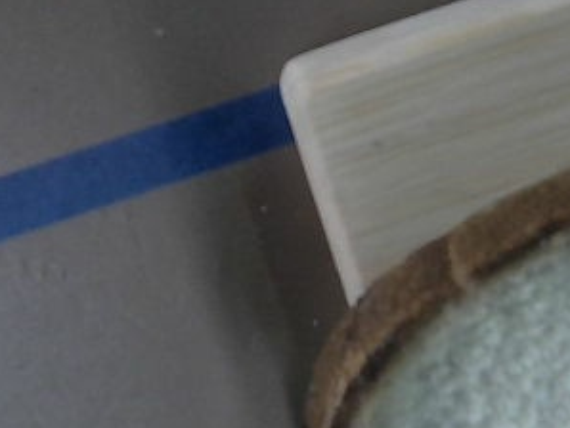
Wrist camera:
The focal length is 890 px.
Prompt: For this image, determine the depth of the spot at pixel (469, 121). (in cm) No need to be exact.
Response: 13 cm

Prompt: Who is nearer to the camera, the spot at pixel (199, 406) or the spot at pixel (507, 190)?
Response: The spot at pixel (507, 190)

Prompt: Depth reading at the spot at pixel (255, 255) (cm)? No need to be exact.
Response: 15 cm

Prompt: Say how far the spot at pixel (88, 176) is from the spot at pixel (255, 255). (in cm) No need to be exact.
Response: 3 cm

Prompt: how far away is the spot at pixel (88, 176) from the camera in this shot
(in cm) No need to be exact.
Response: 14 cm

Prompt: camera to the spot at pixel (175, 14) distance pls
(in cm) No need to be exact.
Response: 14 cm

Prompt: the spot at pixel (475, 44) further than 25 cm from cam
(yes/no)
Response: No

